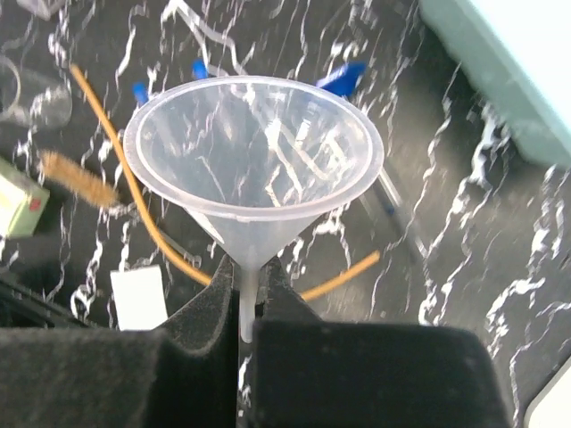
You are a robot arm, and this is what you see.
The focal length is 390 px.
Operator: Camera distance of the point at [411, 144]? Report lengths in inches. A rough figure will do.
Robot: Depth: 13 inches.
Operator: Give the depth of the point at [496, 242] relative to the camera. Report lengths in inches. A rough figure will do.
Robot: Around 13 inches.
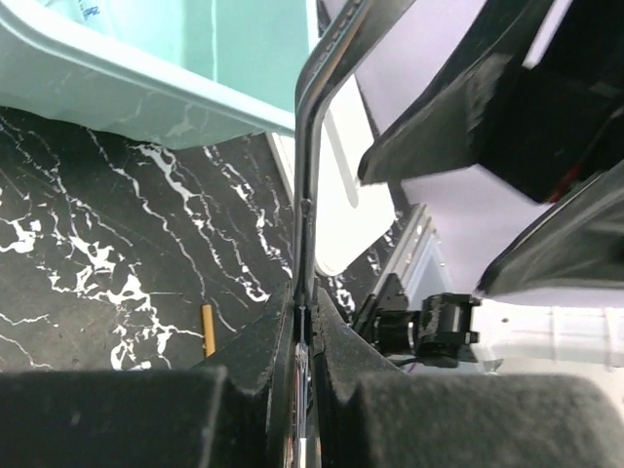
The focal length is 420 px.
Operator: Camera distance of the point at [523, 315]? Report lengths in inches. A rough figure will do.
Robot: Depth: 19 inches.
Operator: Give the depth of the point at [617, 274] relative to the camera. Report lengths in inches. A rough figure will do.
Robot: Around 6 inches.
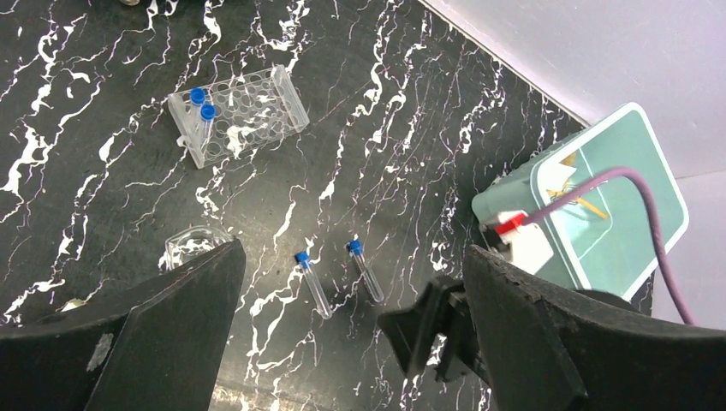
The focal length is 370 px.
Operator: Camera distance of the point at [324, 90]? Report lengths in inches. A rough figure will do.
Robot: Depth: 19 inches.
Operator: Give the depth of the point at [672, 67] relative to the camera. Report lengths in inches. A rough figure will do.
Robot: Around 23 inches.
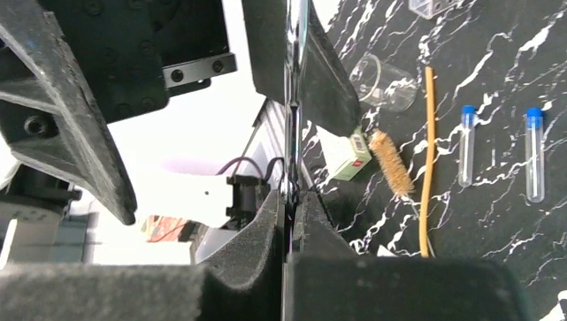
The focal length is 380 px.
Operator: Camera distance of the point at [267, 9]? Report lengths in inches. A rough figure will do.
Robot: Depth: 6 inches.
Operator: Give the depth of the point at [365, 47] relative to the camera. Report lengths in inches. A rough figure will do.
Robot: Around 23 inches.
